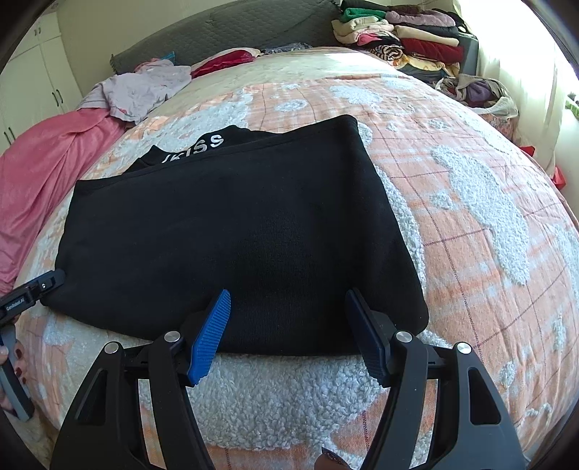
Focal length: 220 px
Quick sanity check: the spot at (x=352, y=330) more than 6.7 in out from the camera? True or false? false
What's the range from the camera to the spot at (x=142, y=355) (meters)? Estimated at 0.063 m.
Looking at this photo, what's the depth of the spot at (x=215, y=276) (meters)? Its depth is about 0.129 m.
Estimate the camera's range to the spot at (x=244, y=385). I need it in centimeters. 10.3 cm.
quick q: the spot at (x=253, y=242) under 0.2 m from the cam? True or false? true
